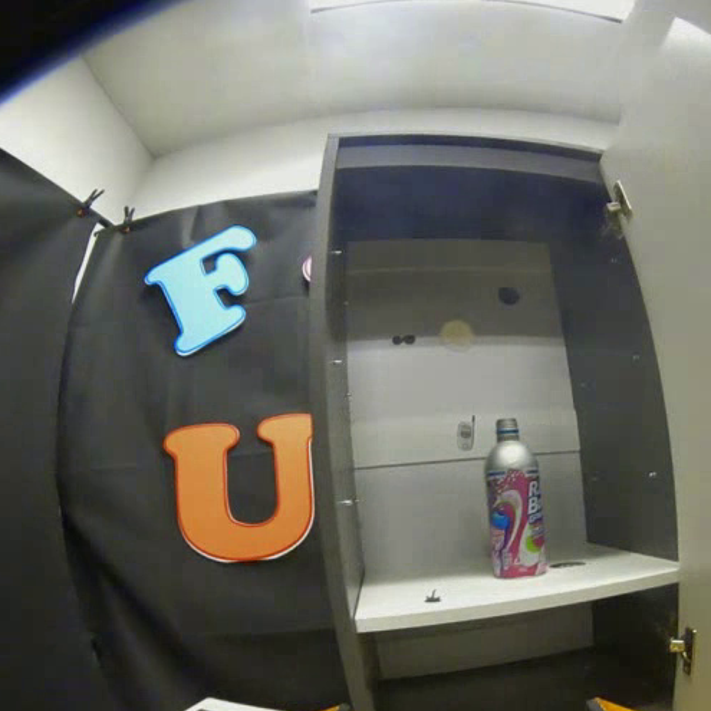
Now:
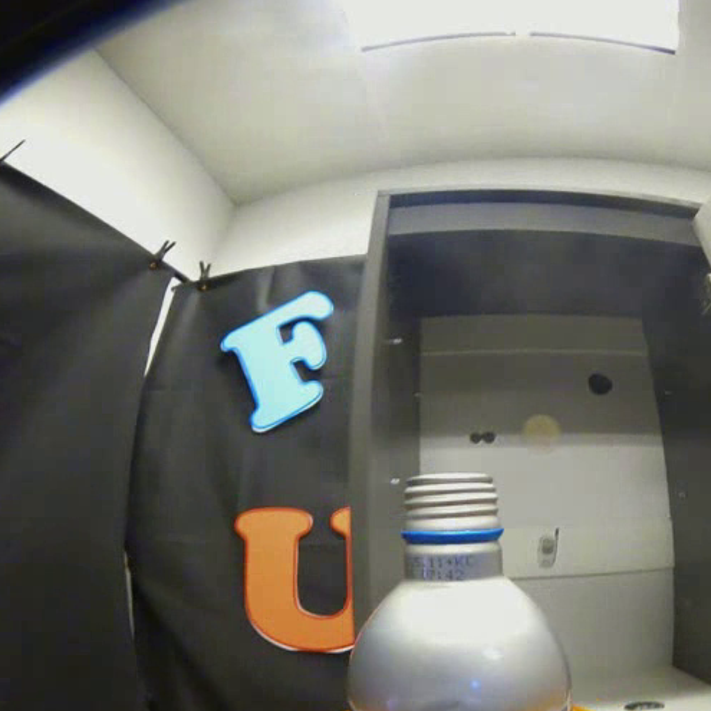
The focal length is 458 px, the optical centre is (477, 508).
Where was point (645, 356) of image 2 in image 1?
[549, 272]
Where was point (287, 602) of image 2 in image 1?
[220, 514]
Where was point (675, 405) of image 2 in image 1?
[576, 311]
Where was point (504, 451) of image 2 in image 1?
[424, 351]
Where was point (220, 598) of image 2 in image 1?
[152, 519]
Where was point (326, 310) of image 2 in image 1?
[249, 242]
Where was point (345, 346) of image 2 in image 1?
[270, 273]
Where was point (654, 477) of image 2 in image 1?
[559, 372]
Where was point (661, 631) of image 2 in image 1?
[574, 505]
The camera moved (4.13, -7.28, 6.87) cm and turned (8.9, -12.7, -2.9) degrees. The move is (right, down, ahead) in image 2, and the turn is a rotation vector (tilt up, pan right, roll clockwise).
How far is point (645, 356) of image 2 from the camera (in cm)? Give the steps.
In image 1: (549, 272)
Lens distortion: too large to triangulate
Depth by eye ~ 67.0 cm
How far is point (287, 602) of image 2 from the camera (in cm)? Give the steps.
In image 1: (220, 514)
Lens distortion: too large to triangulate
Depth by eye ~ 76.2 cm
